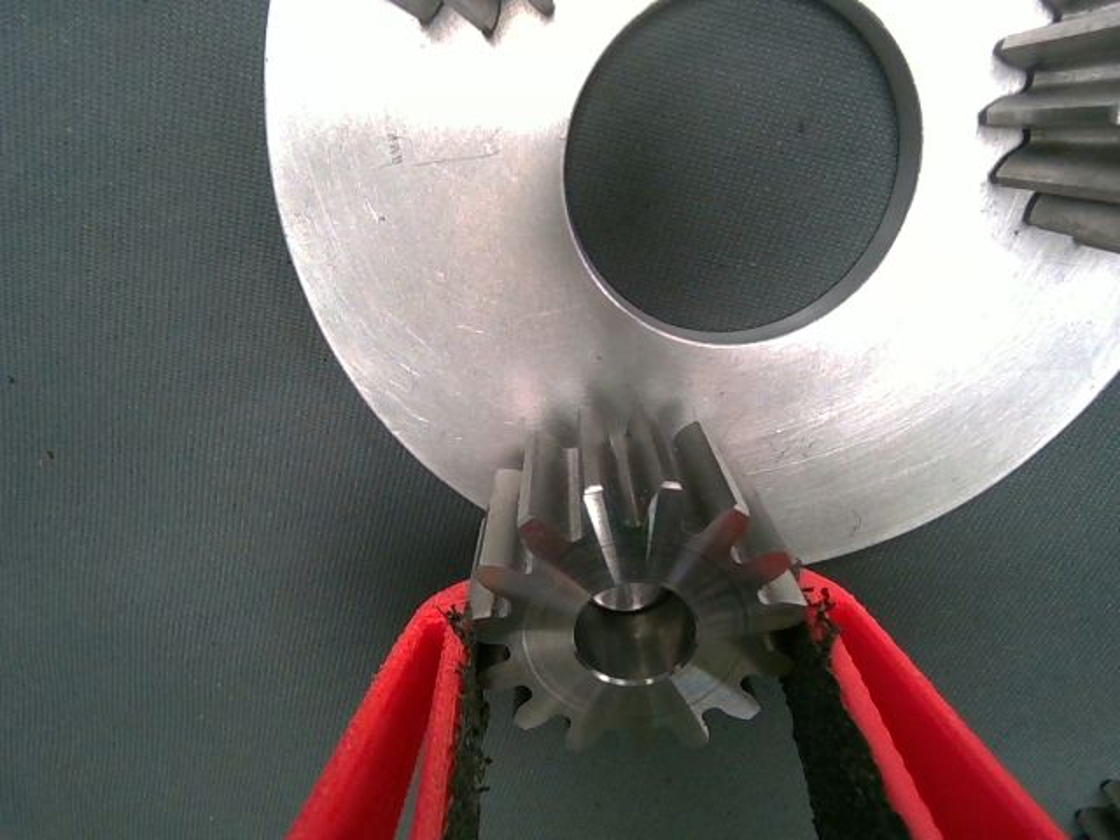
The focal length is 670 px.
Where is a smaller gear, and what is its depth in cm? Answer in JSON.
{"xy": [632, 576], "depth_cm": 7.9}
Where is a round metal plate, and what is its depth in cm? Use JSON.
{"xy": [881, 406], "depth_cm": 10.8}
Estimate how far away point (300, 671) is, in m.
0.144
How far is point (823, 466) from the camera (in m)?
0.113
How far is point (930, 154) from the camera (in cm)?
9.4
